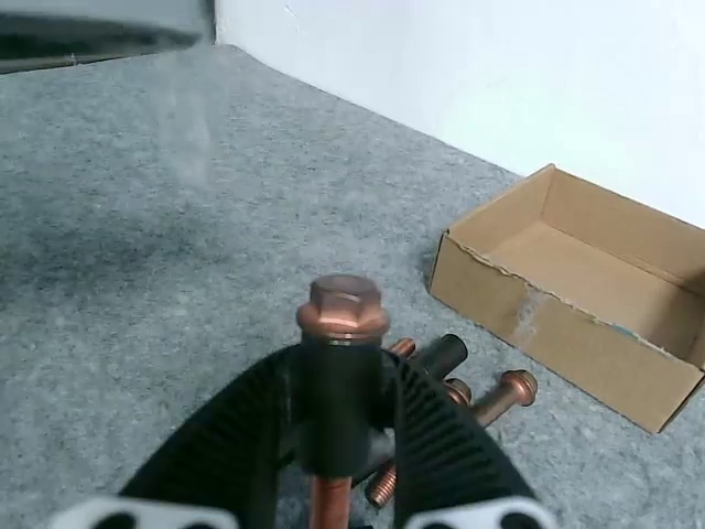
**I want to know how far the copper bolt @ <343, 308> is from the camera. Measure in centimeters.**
10.9

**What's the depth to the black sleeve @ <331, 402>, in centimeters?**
11.0

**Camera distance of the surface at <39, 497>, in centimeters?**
20.2

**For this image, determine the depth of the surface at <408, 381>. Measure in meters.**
0.112

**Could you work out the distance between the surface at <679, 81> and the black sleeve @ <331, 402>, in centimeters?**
40.4

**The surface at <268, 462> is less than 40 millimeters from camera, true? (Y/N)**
N

